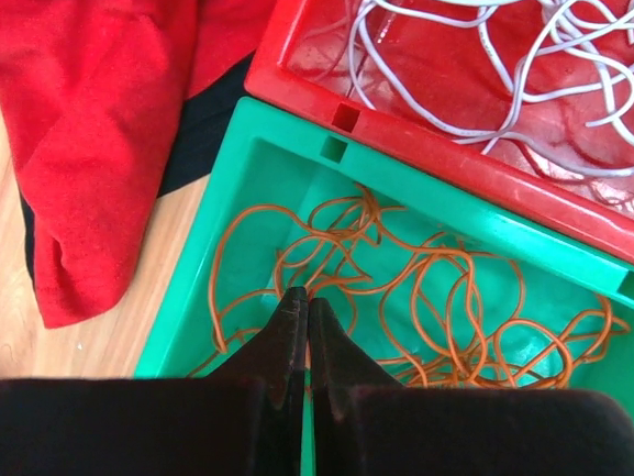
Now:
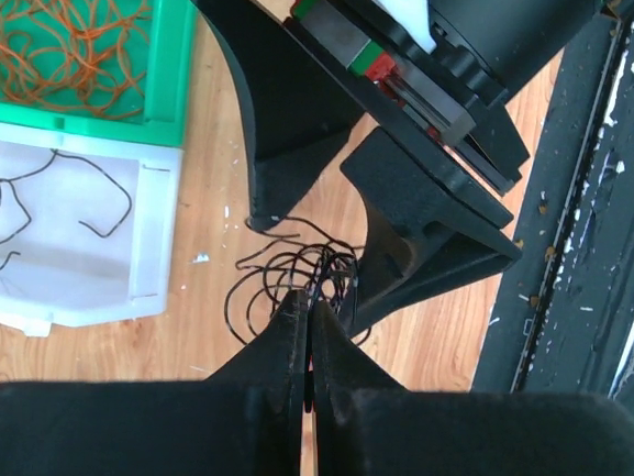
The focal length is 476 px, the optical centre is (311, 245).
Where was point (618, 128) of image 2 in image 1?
out of view
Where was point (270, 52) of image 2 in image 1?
moved
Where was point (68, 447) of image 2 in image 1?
on the gripper
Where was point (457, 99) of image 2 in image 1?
moved
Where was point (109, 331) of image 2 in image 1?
out of view
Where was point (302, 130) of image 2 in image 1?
out of view
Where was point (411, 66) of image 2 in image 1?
moved
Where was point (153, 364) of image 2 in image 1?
out of view
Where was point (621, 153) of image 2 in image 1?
out of view
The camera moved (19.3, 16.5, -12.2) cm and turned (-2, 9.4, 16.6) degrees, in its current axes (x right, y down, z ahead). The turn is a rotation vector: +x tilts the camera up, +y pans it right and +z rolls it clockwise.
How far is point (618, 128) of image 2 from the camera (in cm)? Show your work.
Match in image 1: out of view, so can't triangulate
Depth ~ 32.7 cm
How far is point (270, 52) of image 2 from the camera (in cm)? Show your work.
Match in image 1: it moved, so can't triangulate
Depth ~ 15.3 cm
